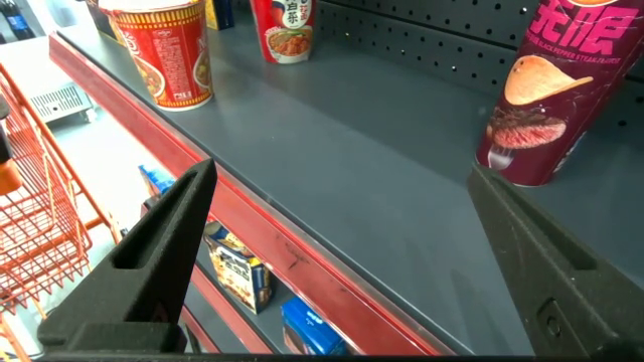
Between the point at (532, 48) and the point at (67, 60), how far is it, in centimeters? Round it. Answer in a sentence.
They're about 61 cm apart.
Between the point at (201, 177) and the point at (479, 36), how far is it, in centimeters? Round it. Answer in a sentence.
They're about 37 cm apart.
Between the point at (259, 91) and the point at (414, 334), how far is it, in centimeters? Round it. Answer in a sentence.
They're about 30 cm apart.
please estimate depth for the point at (259, 91)
[centimeters] Round it. Tell me briefly.
Approximately 39 cm.
is the point at (67, 60) more distant from the lens than the point at (377, 116)
Answer yes or no.
Yes
Would you say the point at (532, 48) sits under 14 cm away from the camera? Answer yes or no.
No
How do the point at (479, 36) and the point at (414, 334) compare, which is closer to the camera? Answer in a sentence.
The point at (414, 334) is closer to the camera.
